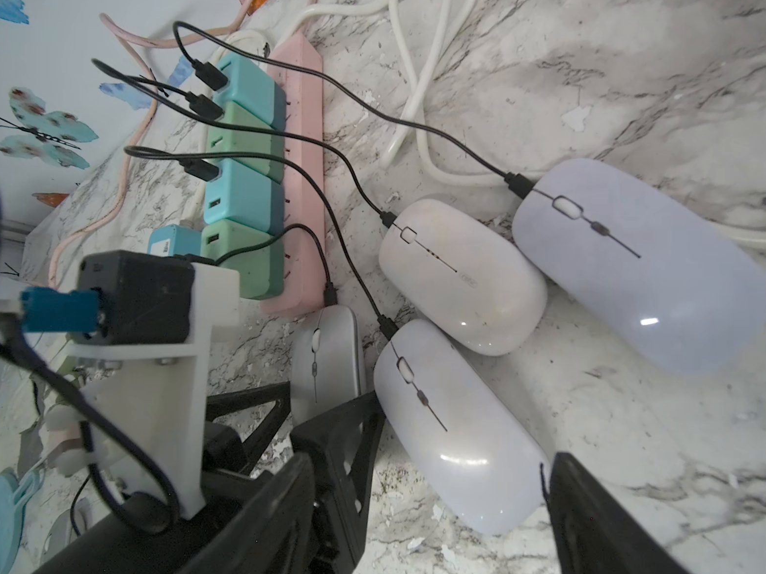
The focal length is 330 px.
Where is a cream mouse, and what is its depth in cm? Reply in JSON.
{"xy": [458, 275], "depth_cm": 17.4}
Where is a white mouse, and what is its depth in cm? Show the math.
Position in the image: (447, 428)
Edges: (415, 464), (495, 395)
Apparent span = √((495 - 415)² + (464 - 395)²) = 106 px
Physical span ≈ 5.4 cm
Depth = focal length × physical span / apparent span = 330 × 5.4 / 106 = 16.8 cm
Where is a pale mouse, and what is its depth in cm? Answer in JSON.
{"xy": [647, 264], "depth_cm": 14.2}
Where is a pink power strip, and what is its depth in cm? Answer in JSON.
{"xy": [299, 147], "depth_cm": 25.5}
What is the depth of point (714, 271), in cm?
13.2
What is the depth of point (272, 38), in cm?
35.1
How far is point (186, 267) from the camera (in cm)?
12.7
